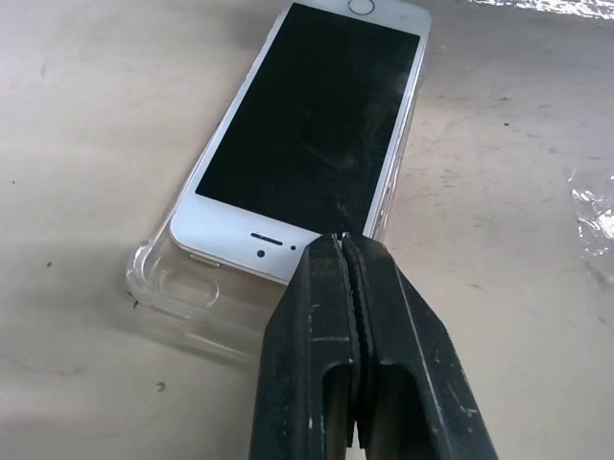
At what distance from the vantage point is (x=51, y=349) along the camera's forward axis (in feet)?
0.289

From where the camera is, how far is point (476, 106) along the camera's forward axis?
5.48 inches

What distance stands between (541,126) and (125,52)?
0.512ft

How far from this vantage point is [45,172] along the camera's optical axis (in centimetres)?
11.2

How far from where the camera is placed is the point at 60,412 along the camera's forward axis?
0.082m

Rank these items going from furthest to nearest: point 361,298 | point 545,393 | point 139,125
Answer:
point 139,125 > point 545,393 > point 361,298

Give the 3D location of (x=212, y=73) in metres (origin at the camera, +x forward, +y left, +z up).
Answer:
(0.136, 0.034, 0.057)

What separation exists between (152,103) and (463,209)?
0.352 feet

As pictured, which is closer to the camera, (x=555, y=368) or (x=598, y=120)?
(x=555, y=368)

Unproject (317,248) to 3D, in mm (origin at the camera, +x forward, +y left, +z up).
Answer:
(91, -2, -4)

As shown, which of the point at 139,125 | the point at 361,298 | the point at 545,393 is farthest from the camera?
the point at 139,125

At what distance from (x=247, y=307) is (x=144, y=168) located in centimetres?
5.5

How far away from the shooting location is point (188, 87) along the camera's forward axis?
131mm

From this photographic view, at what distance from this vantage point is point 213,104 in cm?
12.9

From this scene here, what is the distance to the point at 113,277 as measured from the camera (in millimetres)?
97

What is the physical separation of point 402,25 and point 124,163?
0.107m

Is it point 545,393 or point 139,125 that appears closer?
point 545,393

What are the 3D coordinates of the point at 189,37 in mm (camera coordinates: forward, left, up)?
(145, 46, 75)

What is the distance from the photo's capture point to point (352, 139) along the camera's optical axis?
0.113m

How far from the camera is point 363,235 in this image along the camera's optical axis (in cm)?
9.8

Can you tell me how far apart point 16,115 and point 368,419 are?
139mm

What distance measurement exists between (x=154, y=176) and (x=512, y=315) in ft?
0.357
